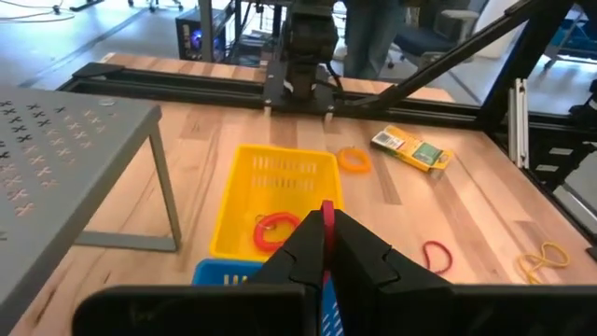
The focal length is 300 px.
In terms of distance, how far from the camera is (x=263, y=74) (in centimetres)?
64.9

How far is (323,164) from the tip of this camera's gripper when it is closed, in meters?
0.246

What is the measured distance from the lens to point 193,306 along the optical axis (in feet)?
0.115

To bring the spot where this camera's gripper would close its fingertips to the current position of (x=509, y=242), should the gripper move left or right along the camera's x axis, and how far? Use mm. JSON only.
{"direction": "right", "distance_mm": 241}

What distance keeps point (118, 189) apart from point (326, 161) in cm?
24.3

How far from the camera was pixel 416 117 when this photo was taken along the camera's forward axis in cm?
55.5

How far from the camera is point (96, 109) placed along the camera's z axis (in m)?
0.191

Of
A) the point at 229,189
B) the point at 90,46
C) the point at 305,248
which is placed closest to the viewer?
the point at 305,248

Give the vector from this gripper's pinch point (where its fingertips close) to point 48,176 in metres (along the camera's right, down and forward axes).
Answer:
(-0.129, -0.016, 0.032)

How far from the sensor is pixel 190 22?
219.4cm

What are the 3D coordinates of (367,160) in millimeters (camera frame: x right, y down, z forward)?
(98, -16, 447)

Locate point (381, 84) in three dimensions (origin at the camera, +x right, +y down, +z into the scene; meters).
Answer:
(0.183, -0.195, 0.679)

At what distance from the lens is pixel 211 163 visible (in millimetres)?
403

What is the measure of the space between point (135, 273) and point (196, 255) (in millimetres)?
54

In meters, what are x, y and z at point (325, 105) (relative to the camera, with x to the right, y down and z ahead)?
(0.043, -0.114, 0.524)

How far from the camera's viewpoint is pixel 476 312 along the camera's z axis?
0.116ft

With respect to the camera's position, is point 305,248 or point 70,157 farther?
point 70,157

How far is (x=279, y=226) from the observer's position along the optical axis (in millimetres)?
330

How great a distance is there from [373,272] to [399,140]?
17.88 inches

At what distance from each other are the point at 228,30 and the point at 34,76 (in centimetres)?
149.3

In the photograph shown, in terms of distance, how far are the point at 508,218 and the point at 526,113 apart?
0.737 ft

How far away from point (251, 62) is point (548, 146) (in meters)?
2.185

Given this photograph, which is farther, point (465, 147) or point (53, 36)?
point (53, 36)

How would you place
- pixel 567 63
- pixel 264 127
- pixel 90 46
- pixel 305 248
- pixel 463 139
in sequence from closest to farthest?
pixel 305 248 < pixel 264 127 < pixel 463 139 < pixel 90 46 < pixel 567 63

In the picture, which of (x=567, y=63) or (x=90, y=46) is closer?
(x=90, y=46)

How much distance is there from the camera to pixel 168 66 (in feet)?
2.023

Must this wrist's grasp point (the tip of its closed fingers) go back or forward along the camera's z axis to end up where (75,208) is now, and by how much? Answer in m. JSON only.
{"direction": "forward", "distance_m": 0.020}
